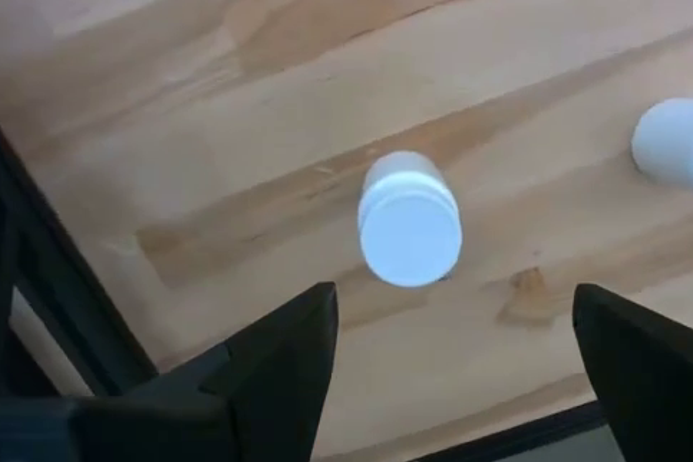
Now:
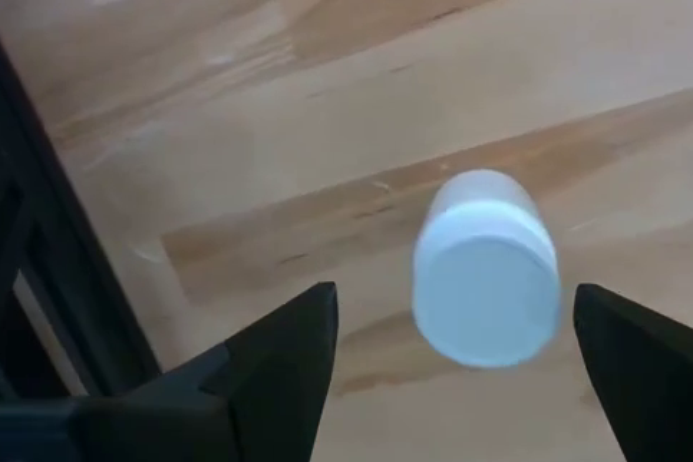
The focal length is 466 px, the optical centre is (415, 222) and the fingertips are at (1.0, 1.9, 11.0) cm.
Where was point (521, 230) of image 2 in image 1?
[433, 190]
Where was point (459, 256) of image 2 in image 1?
[392, 211]
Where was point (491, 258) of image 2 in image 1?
[414, 211]
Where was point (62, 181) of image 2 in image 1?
[35, 193]
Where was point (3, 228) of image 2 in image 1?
out of view
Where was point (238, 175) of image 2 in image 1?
[200, 173]
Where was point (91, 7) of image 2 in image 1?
[52, 40]
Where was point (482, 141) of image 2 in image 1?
[399, 129]
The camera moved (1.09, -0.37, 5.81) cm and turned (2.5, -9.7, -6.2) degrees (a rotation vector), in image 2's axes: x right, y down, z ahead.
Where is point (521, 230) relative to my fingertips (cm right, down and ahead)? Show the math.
Same point in image 1: (433, 190)
Lens distortion: small, but the point shifts too little to triangulate reliably
Depth by eye ≈ 11.1 cm
Right of the camera = (x − centre x) × depth / focal length = (521 − 415) × 11.1 / 466 = 2.5 cm
Down from the camera = (y − centre y) × depth / focal length = (230 − 222) × 11.1 / 466 = 0.2 cm
Offset = (right, down, depth) − fingertips = (2.5, 0.2, 11.1) − (1.0, 1.9, 11.0) = (1.5, -1.7, 0.1) cm
Between the fingers? maybe
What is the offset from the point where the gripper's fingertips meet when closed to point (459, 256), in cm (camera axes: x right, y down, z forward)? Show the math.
Same point in image 1: (392, 211)
Lens distortion: small
Without the rotation = (392, 211) rotated by (-2.5, 9.7, 6.2) degrees = (471, 233)
Disparity in y = 233 − 256 = -23 px
Pixels from centre = 233 − 222 = 11 px
Depth = (focal length × move down − pixels from centre × move ahead) / disparity = (466 × (-0.37) − 11 × 5.81) / (-23) = (-172.42 − 63.91) / (-23) = -236.33 / (-23) = 10.3 cm
Right of the camera = (x − centre x) × depth / focal length = (459 − 415) × 10.3 / 466 = 1.0 cm
Down from the camera = (y − centre y) × depth / focal length = (256 − 222) × 10.3 / 466 = 0.8 cm
Offset = (right, down, depth) − fingertips = (1.0, 0.8, 10.3) − (1.0, 1.9, 11.0) = (0.0, -1.1, -0.7) cm
Between the fingers? maybe
